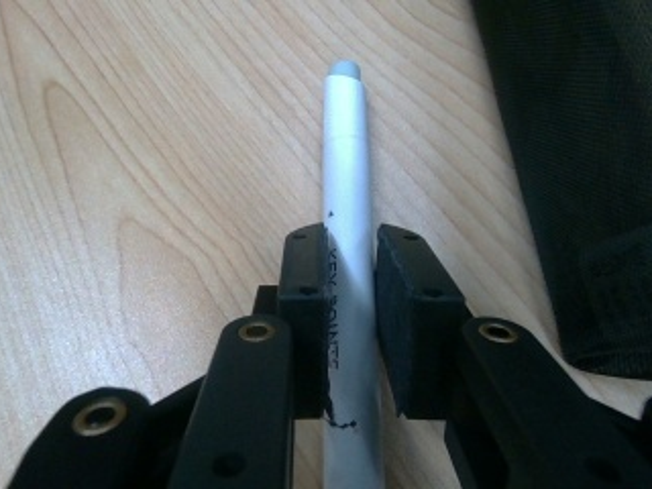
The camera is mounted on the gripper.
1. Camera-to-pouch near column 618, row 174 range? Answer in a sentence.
Seen from the camera, the pouch near column 618, row 174 lies at a depth of 8.4 cm.
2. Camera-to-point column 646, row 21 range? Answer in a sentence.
Seen from the camera, point column 646, row 21 lies at a depth of 7.8 cm.
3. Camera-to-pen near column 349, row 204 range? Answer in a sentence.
Seen from the camera, the pen near column 349, row 204 lies at a depth of 9.9 cm.
